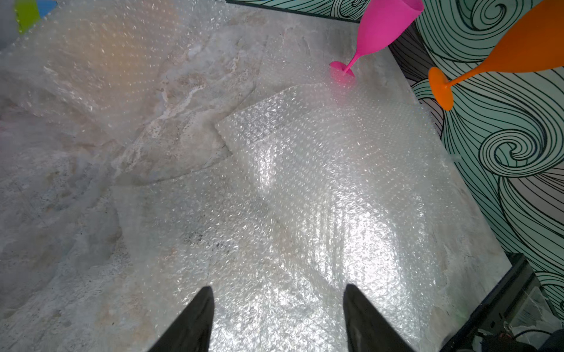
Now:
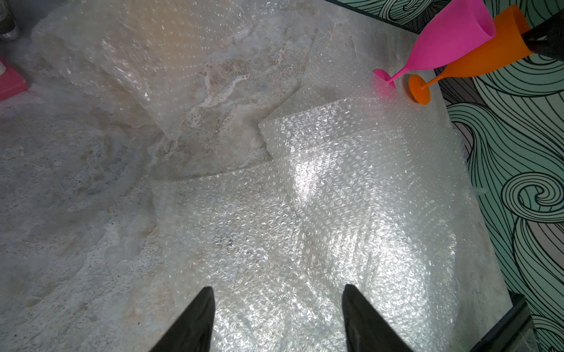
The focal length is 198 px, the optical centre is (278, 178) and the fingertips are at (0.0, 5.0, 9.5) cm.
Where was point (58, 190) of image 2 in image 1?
[28, 209]
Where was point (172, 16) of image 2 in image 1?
[112, 40]
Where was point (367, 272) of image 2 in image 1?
[335, 244]
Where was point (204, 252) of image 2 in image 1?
[173, 248]
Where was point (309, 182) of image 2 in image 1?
[269, 169]
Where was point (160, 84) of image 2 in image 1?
[106, 99]
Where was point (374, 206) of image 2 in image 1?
[330, 179]
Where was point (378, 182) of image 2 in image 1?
[331, 157]
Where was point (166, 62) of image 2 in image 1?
[110, 79]
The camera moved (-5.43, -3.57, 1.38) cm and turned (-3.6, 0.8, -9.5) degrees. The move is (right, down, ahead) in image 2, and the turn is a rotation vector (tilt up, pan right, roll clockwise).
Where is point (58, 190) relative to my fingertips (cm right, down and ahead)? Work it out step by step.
Same point in image 1: (28, 209)
Lens distortion: small
Without the rotation = (28, 209) rotated by (3.6, -0.8, 9.5) degrees = (20, 154)
Shift in x = 20 - 58 = -38 px
Pixels from centre = 20 - 278 = -258 px
Depth = (focal length * move right - pixels from centre * move ahead) / shift = (198 * (-5.43) - (-258) * 1.38) / (-38) = (-1075.14 - (-356.04)) / (-38) = -719.1 / (-38) = 18.9 cm
Right of the camera ~ -21.1 cm
Down from the camera ~ 1.0 cm
From the fingertips = (right, down, depth) - fingertips = (-21.1, 1.0, 18.9) - (0.0, 5.0, 9.5) = (-21.1, -4.0, 9.4) cm
If I closed now, would that point be between the fingertips? no
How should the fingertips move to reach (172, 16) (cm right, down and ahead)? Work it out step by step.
Same point in image 1: (112, 40)
Lens distortion: small
Without the rotation = (112, 40) rotated by (3.6, -0.8, 9.5) degrees = (126, -9)
Shift in x = 126 - 172 = -46 px
Pixels from centre = 126 - 278 = -152 px
Depth = (focal length * move right - pixels from centre * move ahead) / shift = (198 * (-5.43) - (-152) * 1.38) / (-46) = (-1075.14 - (-209.76)) / (-46) = -865.38 / (-46) = 18.8 cm
Right of the camera ~ -10.0 cm
Down from the camera ~ -14.5 cm
From the fingertips = (right, down, depth) - fingertips = (-10.0, -14.5, 18.8) - (0.0, 5.0, 9.5) = (-10.0, -19.5, 9.3) cm
If I closed now, would that point be between the fingertips? no
